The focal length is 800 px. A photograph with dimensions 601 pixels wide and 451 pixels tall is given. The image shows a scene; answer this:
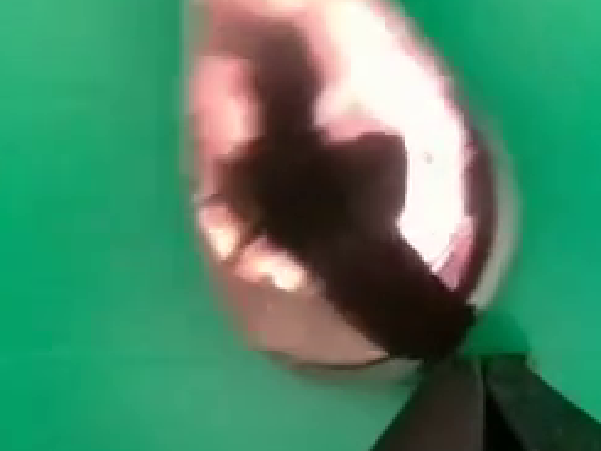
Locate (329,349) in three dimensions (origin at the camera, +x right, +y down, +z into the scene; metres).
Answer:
(0.004, 0.015, 0.095)

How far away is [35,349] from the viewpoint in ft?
0.320

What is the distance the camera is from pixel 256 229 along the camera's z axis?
0.090 meters

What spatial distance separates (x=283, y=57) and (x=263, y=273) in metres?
0.025

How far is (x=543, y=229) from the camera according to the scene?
0.300 feet

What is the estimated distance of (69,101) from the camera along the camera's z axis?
0.086 metres

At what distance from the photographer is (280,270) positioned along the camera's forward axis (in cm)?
9.2

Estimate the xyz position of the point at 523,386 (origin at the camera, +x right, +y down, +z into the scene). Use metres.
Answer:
(0.026, 0.019, 0.091)

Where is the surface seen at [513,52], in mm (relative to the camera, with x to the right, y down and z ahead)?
(23, -19, 84)

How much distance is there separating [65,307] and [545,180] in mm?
57

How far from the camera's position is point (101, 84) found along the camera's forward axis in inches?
3.33

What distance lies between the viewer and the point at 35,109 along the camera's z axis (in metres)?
0.086

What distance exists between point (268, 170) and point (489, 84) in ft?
0.084

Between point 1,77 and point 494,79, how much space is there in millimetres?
51

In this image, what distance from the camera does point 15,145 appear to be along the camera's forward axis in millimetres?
88

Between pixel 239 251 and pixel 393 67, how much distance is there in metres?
0.027

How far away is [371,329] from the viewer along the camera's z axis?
95mm
